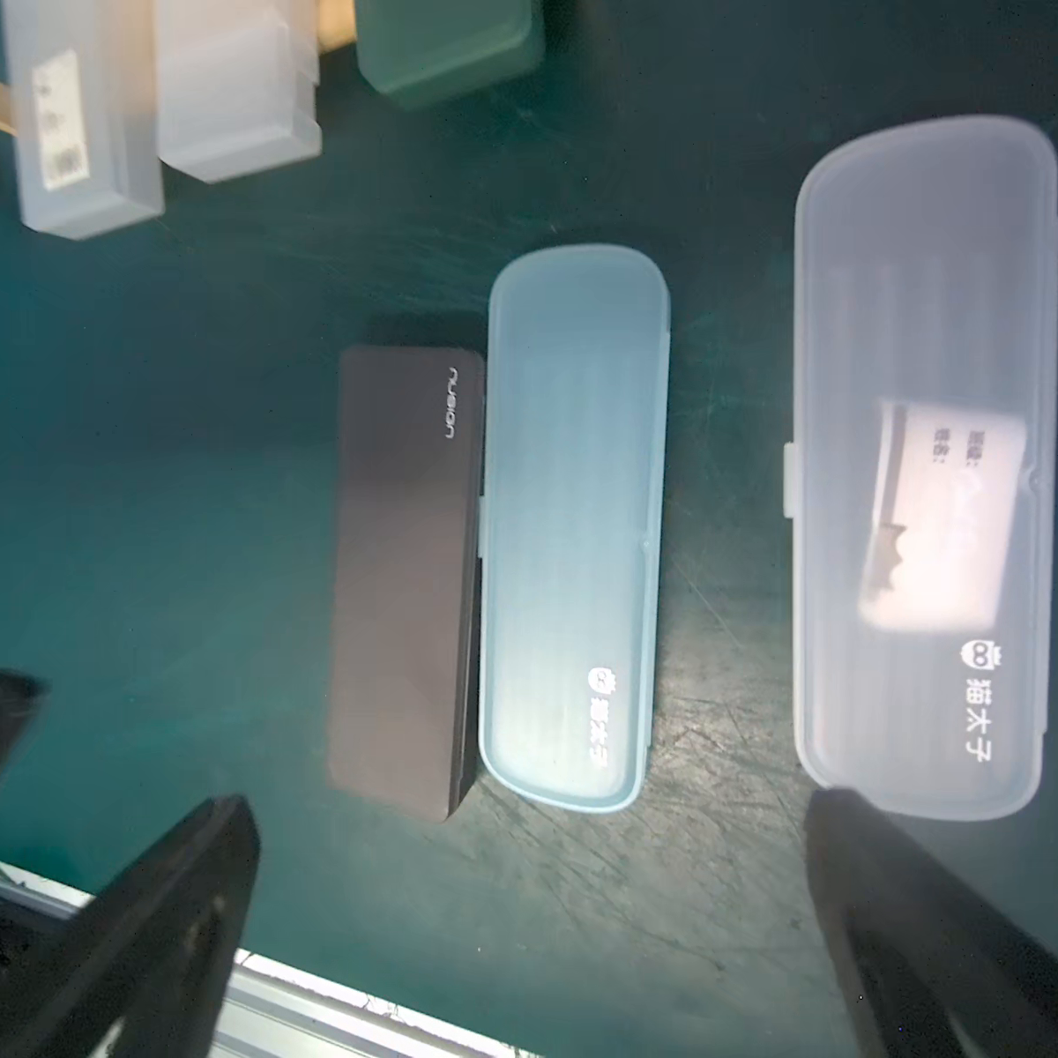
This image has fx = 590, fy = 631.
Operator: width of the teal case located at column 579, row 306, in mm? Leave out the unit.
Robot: 75
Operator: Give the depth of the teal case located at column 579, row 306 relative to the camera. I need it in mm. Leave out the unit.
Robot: 239
